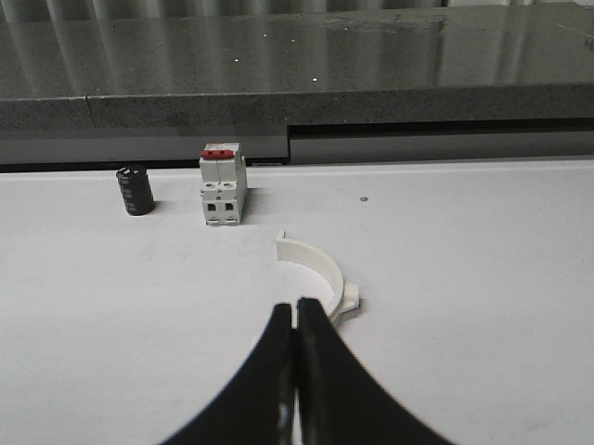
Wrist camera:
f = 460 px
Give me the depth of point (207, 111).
The camera is 52.6 centimeters from point (207, 111).
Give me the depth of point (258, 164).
The camera is 57.6 centimeters from point (258, 164).
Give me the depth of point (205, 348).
The camera is 32.5 centimeters from point (205, 348).
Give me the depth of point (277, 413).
The camera is 6.9 centimeters from point (277, 413).
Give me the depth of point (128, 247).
The camera is 43.7 centimeters from point (128, 247).
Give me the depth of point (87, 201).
The camera is 51.6 centimeters from point (87, 201).
